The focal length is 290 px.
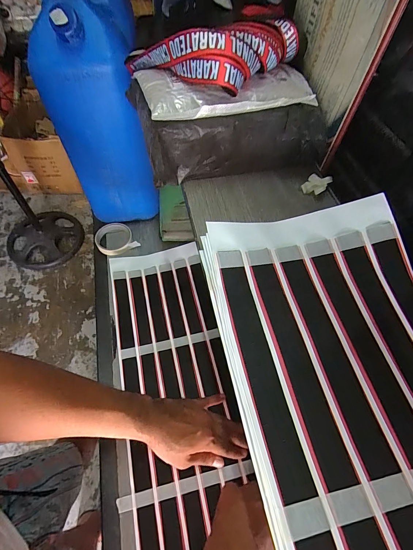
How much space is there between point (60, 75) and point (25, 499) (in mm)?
680

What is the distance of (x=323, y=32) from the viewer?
1.265 ft

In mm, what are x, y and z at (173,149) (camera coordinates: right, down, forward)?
(-41, -159, 366)

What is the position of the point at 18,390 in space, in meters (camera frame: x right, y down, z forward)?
(-0.187, 0.115, 0.290)

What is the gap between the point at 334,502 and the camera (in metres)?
0.208

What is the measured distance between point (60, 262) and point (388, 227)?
1678mm

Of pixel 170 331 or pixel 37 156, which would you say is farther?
pixel 37 156

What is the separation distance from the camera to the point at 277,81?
359 mm

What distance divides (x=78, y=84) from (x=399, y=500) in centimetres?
66.3

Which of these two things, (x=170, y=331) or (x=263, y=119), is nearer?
(x=263, y=119)

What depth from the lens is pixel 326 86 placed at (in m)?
0.394

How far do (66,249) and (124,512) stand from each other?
4.859ft

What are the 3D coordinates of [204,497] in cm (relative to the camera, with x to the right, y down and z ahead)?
(-0.3, 34.7, 45.3)

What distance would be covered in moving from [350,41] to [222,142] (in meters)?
0.188

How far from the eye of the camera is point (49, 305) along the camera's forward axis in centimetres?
151.1

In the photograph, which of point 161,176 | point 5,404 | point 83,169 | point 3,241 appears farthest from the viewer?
point 3,241

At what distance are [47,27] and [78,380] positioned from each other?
1.617 feet

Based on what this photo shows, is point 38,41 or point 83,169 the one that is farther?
point 83,169

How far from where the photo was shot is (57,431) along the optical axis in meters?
0.328

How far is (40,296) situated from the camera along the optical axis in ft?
5.027

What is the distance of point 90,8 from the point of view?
0.472 m

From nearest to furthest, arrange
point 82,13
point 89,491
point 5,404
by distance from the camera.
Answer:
point 5,404 → point 82,13 → point 89,491

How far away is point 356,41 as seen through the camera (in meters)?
0.338
